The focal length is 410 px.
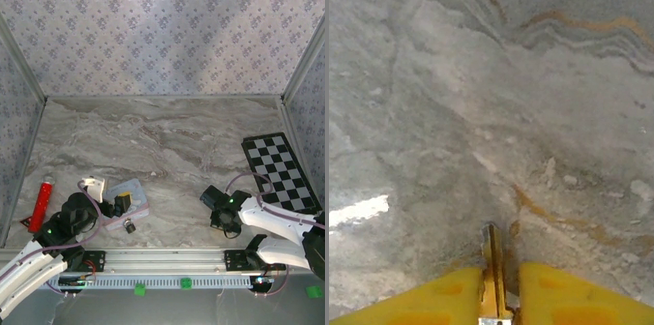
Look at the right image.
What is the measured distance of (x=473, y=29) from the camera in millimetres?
74

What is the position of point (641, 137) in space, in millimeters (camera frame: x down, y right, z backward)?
(-5, 31, -83)

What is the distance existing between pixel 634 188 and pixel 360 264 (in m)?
0.064

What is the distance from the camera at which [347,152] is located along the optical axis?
84 mm

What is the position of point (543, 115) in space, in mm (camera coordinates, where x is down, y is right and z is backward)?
(-10, 11, -81)

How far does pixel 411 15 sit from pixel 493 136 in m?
0.028

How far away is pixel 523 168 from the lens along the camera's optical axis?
0.281 feet

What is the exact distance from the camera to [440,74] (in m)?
0.077

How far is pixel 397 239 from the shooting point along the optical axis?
0.092 m

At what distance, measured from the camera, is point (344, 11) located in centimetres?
7.3

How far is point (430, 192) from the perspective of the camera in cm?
8.8

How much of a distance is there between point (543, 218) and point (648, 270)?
0.094ft

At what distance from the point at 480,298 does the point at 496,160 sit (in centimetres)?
2.9

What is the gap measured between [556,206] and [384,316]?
0.041 metres

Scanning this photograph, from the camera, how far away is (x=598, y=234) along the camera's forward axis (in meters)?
0.092

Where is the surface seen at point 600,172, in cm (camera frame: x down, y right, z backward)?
(0.2, 2.3, -8.6)

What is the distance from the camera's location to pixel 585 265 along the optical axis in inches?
3.75

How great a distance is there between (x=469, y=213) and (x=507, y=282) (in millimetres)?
20
